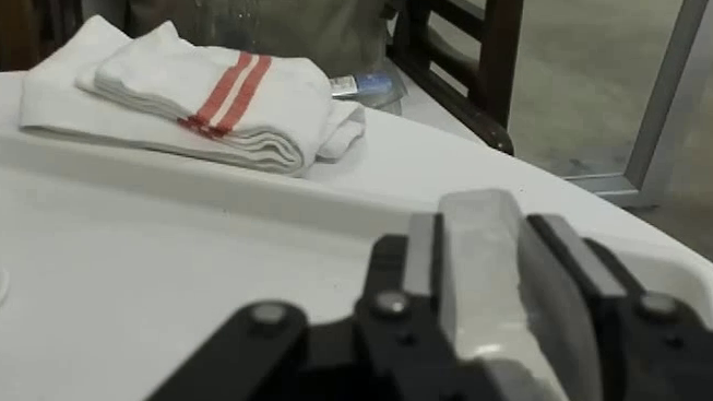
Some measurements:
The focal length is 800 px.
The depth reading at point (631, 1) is 2.617 m.
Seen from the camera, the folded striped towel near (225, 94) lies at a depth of 0.521 m.
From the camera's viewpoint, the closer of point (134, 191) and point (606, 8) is point (134, 191).
